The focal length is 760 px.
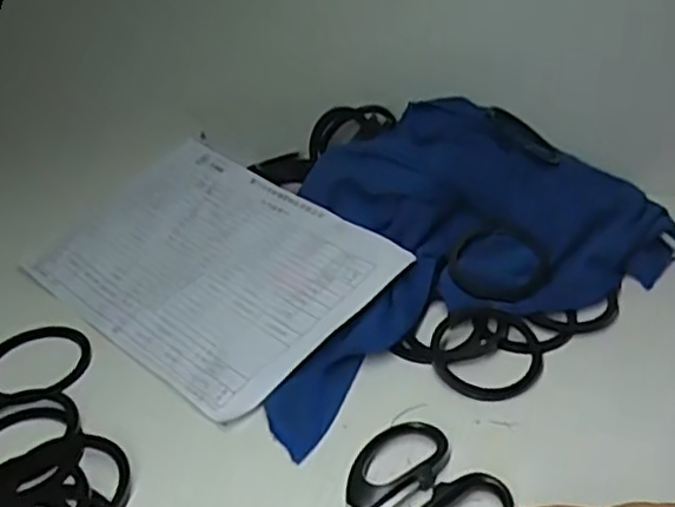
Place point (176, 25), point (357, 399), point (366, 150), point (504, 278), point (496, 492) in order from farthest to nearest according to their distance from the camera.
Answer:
point (176, 25) > point (366, 150) > point (504, 278) > point (357, 399) > point (496, 492)

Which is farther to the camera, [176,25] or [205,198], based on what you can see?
[176,25]

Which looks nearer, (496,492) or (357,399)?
(496,492)

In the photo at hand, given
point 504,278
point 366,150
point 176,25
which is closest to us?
point 504,278

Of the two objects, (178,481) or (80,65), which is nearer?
(178,481)

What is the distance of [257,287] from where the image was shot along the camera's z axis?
1.424 feet

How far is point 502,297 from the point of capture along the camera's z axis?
41.1 centimetres

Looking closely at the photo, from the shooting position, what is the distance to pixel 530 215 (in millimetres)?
445

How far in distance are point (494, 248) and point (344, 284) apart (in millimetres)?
93

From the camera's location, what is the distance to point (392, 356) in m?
0.399

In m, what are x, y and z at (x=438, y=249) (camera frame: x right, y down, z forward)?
(0.058, -0.002, 0.436)

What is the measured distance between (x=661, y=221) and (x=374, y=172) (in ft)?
0.590

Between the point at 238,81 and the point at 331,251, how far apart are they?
21.6cm

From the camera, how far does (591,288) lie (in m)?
0.424

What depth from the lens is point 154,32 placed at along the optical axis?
1.899ft

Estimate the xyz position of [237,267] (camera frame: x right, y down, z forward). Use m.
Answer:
(-0.059, 0.008, 0.450)

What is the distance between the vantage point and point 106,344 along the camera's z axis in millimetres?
424

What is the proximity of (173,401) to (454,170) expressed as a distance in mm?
207

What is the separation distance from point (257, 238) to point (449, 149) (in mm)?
128

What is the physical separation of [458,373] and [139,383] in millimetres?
163

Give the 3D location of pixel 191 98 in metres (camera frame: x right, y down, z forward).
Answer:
(-0.115, -0.123, 0.610)

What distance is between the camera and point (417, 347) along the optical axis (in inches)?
15.66

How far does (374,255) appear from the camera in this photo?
430 millimetres
